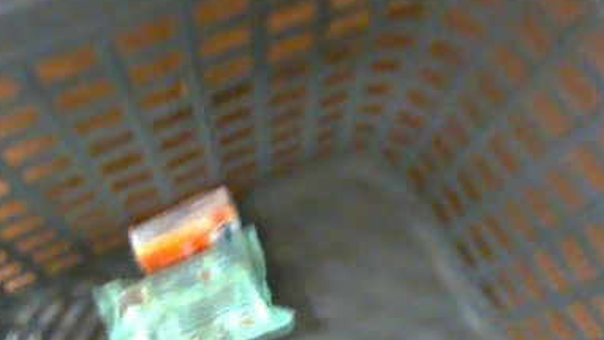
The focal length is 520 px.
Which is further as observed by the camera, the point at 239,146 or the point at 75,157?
the point at 239,146

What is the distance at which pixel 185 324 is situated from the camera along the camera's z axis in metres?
0.346

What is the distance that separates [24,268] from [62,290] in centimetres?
4.5

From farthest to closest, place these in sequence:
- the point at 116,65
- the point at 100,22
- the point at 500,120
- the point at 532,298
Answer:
1. the point at 532,298
2. the point at 500,120
3. the point at 116,65
4. the point at 100,22

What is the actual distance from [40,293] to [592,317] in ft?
1.185

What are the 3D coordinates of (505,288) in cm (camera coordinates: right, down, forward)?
(13.6, 8.0, 35.4)

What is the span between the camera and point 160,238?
34.7 cm

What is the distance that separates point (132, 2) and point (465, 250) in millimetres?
284

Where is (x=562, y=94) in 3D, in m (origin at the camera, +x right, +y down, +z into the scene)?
(0.127, -0.037, 0.265)

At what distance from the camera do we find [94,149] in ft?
0.869

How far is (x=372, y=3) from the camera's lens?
10.69 inches

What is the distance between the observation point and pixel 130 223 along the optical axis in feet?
1.135

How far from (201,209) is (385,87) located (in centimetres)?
14.8

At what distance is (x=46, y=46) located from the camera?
200 millimetres

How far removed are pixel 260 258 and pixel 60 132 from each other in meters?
0.183

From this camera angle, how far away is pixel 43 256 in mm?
329

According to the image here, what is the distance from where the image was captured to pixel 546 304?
32.5 centimetres

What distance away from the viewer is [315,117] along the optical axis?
343 mm

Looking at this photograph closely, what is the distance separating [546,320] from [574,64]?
16.4 cm

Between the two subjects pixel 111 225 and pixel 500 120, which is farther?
pixel 111 225

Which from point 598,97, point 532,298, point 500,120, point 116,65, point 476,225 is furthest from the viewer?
point 476,225

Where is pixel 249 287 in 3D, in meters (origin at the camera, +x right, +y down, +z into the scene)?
(-0.039, 0.084, 0.362)

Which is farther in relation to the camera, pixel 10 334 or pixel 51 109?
pixel 10 334
